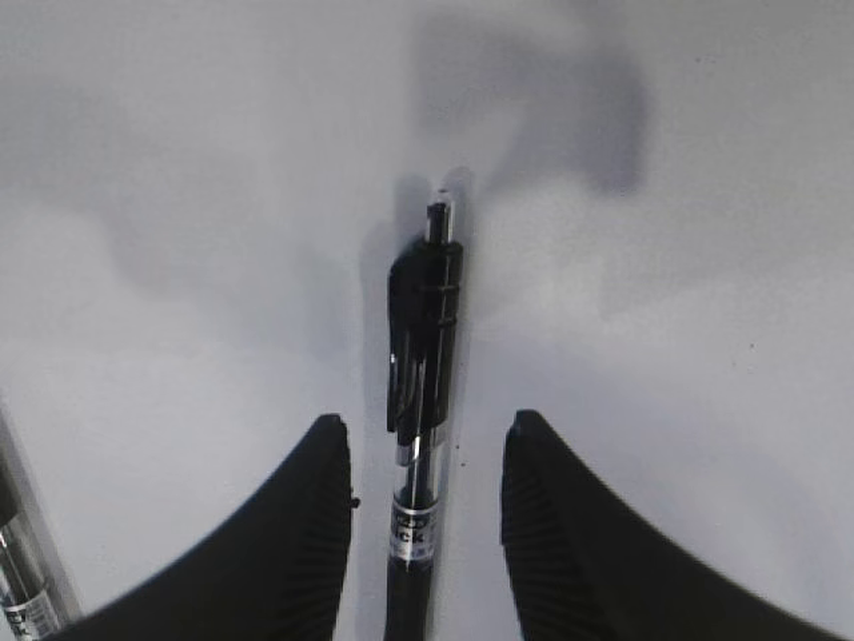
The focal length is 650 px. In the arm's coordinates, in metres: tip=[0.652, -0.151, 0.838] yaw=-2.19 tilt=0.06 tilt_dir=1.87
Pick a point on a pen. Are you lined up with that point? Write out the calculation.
Pen: at (424, 273)
Going straight down, the gripper lands at: (425, 353)
Offset right in the picture ≈ 0.000 m
Offset up in the picture ≈ 0.019 m
Picture right, in the arm's axes = (cos(yaw), sin(yaw)) = (cos(-2.19), sin(-2.19)) = (-0.580, -0.814)
Picture up, in the arm's axes = (-sin(yaw), cos(yaw)) = (0.814, -0.580)
Move = offset right × picture right + offset up × picture up = 0.000 × (-0.580, -0.814) + 0.019 × (0.814, -0.580) = (0.015, -0.011) m
New position = tip + move = (0.652, -0.151) + (0.015, -0.011) = (0.667, -0.162) m
Length of the move = √(0.015² + (-0.011)²) = 0.019 m
Lined up (within 0.02 m)? 0.019 < 0.02, so yes
